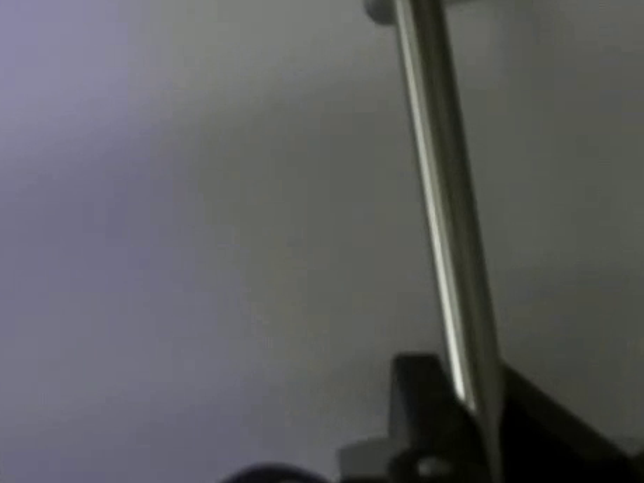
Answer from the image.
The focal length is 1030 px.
**Question:** What depth would a depth sensor at the camera report for the silver bar handle at [444, 164]? Round it. Spell it out.
**Answer:** sixteen centimetres

**Question:** Is pixel [567, 150] more distant from the camera than 8.3 centimetres? Write 1 for yes and 0 for no.
**Answer:** 1

**Question:** What is the true 3D distance from the silver bar handle at [444, 164] to pixel [567, 150]? Round it. Spell it out.
**Answer:** three centimetres

**Question:** Pixel [285, 337] — depth? Round it. Spell it out.
**Answer:** eighteen centimetres

